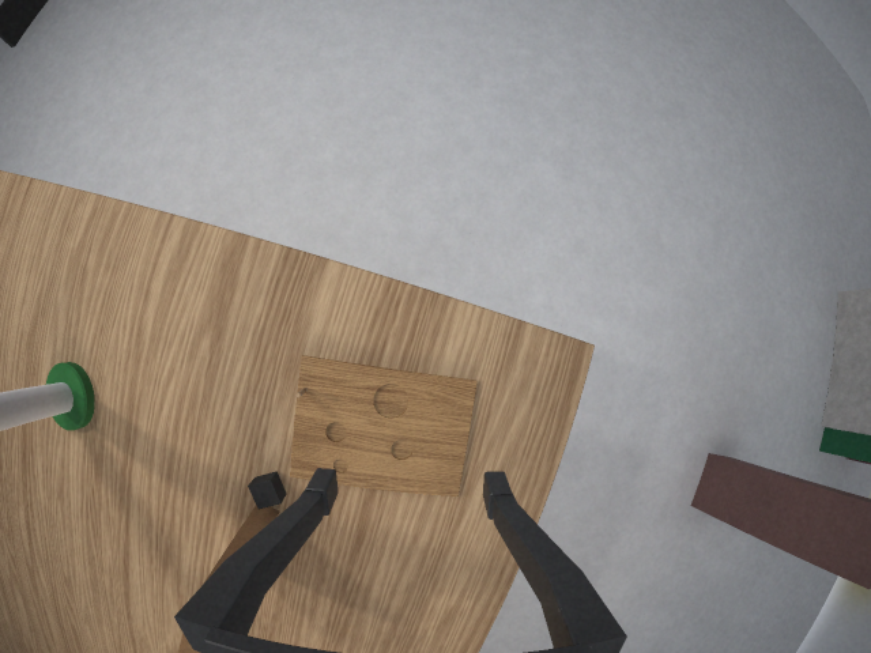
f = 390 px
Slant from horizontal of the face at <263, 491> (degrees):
0
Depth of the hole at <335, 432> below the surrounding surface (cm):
0.6
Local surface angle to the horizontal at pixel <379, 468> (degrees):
0
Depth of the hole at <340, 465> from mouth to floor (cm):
0.3
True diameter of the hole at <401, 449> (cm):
2.4
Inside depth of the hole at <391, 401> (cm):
0.4
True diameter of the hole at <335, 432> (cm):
2.2
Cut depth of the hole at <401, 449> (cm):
0.5
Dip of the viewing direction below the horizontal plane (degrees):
81
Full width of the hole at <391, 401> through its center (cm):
3.8
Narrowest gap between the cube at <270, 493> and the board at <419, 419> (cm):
1.5
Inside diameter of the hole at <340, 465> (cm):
1.7
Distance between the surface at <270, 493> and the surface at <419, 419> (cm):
18.5
